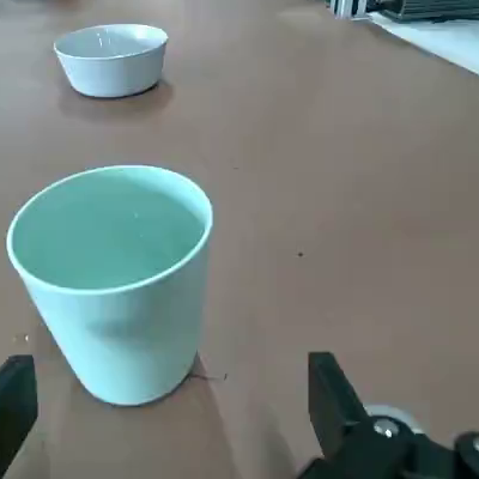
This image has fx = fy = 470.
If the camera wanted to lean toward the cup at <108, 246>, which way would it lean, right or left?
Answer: left
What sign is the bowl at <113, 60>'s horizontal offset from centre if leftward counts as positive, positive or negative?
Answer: positive
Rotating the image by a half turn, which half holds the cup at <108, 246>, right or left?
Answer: right
